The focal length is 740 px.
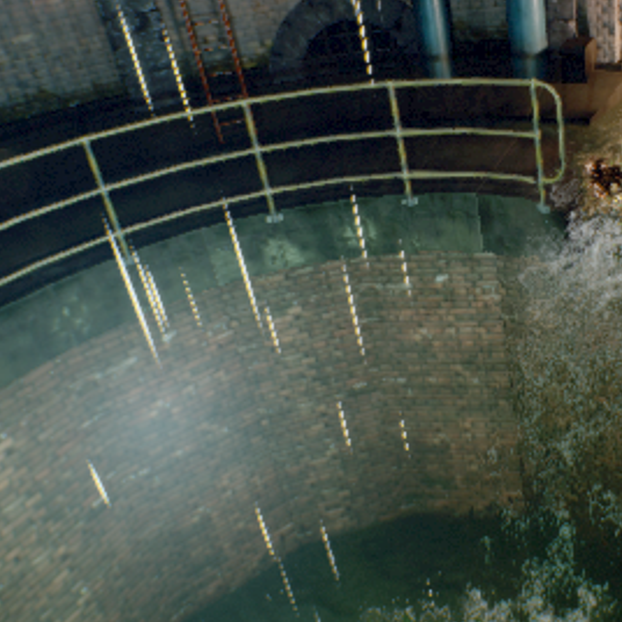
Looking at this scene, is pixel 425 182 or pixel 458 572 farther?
pixel 458 572

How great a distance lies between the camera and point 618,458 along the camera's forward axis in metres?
8.40

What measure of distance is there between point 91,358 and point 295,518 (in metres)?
3.75

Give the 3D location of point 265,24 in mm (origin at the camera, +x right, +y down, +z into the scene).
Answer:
(-576, -3974, 10206)

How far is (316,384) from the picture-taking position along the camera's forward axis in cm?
948

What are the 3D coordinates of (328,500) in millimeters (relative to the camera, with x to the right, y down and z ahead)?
(352, 2452, 10482)

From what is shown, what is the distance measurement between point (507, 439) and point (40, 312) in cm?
551

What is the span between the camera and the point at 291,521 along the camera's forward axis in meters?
10.6

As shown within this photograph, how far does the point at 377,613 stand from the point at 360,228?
6.54m

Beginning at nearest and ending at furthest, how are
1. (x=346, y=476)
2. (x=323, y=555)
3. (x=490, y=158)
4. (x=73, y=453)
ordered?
(x=490, y=158) → (x=73, y=453) → (x=346, y=476) → (x=323, y=555)

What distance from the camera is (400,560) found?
11216 millimetres

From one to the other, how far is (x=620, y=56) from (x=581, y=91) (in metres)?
0.89

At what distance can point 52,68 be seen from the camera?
10.1 m

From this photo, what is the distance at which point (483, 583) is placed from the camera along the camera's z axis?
36.6 feet

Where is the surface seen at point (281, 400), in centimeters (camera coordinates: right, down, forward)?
(-25, 103, 957)

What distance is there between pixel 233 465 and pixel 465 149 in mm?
4761

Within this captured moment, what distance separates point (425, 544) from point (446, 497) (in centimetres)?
104

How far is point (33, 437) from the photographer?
8.28 m

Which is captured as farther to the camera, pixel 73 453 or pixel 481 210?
pixel 73 453

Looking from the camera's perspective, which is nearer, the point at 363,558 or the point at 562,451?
the point at 562,451

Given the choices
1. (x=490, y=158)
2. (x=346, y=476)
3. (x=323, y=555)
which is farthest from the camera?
(x=323, y=555)

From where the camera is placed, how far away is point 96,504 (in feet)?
29.6

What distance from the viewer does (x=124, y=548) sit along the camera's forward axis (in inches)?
372
